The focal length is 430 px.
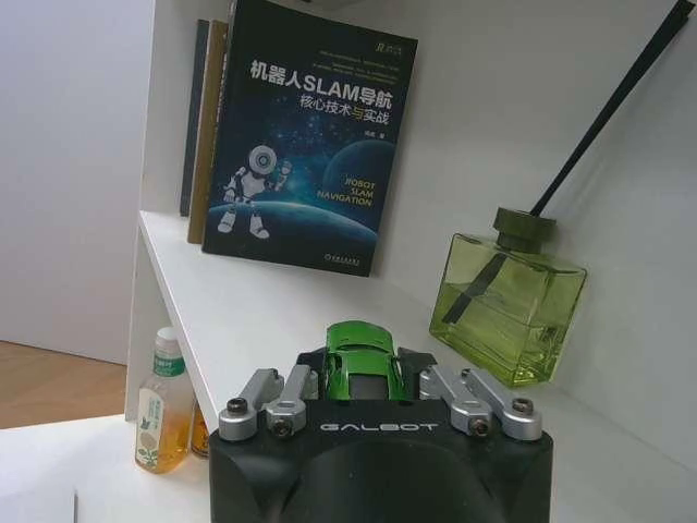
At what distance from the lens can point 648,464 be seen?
23.5cm

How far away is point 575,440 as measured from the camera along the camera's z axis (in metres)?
0.247

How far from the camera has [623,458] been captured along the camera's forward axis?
23.7 centimetres

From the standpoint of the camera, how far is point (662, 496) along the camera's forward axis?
21.5 cm

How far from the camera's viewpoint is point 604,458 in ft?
0.771

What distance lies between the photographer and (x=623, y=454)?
0.788ft
